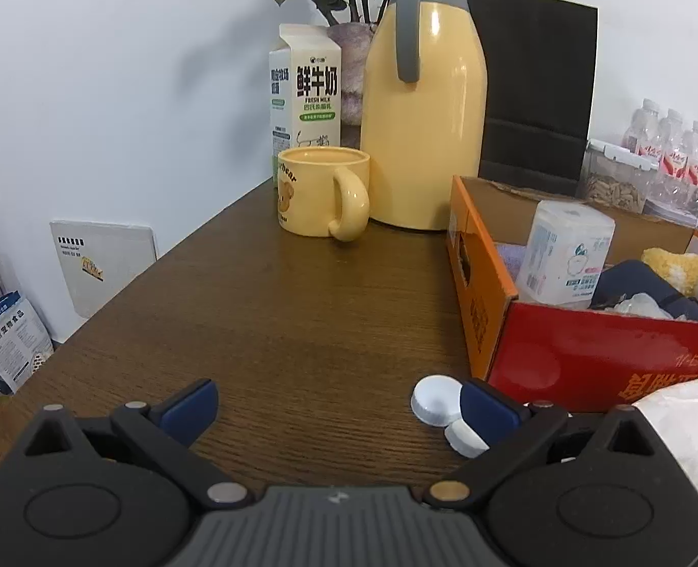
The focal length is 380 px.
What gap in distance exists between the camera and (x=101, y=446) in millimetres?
78

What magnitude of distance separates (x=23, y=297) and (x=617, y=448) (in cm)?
155.7

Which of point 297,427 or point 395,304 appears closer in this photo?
point 297,427

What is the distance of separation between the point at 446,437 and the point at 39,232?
1.26 meters

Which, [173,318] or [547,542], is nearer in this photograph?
[547,542]

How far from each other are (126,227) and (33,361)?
747mm

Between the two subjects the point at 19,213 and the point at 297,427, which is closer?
the point at 297,427

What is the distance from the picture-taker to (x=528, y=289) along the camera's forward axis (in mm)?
249

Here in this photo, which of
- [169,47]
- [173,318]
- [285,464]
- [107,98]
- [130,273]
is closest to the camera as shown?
[285,464]

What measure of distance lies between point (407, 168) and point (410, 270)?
0.12m

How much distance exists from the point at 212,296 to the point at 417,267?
17.6 cm

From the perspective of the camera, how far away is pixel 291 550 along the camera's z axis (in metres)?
0.04

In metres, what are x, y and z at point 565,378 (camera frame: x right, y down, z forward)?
(0.113, 0.049, 0.171)

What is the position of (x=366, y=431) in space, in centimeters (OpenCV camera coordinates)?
(0.9, 7.4, 18.0)

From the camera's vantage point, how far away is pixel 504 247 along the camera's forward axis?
0.36m

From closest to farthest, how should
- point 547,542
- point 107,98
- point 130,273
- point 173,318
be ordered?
point 547,542 < point 173,318 < point 107,98 < point 130,273

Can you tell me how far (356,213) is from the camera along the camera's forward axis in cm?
32.6

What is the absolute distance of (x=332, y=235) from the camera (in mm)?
366

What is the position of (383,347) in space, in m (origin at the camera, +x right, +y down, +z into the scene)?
(0.022, 0.040, 0.237)

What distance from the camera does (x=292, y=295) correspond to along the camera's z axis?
286 mm

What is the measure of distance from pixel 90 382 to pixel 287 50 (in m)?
0.41

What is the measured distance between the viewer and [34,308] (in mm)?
1080

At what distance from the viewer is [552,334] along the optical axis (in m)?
0.16
